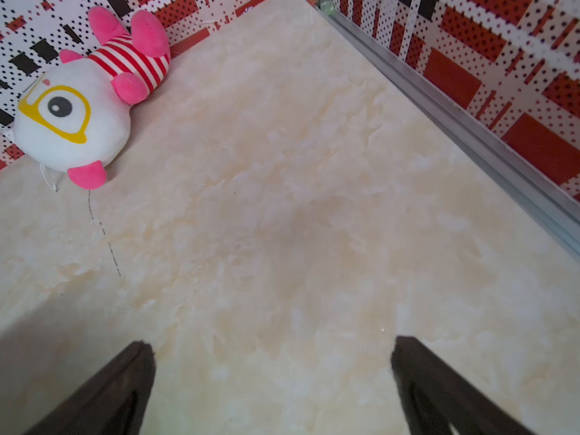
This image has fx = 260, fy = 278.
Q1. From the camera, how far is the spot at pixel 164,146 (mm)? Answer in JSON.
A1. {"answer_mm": 310}

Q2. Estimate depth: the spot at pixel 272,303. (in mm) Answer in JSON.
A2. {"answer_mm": 231}

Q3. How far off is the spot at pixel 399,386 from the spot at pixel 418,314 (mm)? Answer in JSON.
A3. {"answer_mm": 133}

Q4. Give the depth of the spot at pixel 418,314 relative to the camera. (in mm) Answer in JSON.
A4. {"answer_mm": 216}

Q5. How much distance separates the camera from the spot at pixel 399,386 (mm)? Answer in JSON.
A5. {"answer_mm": 99}

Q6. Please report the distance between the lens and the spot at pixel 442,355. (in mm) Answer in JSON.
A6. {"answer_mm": 204}

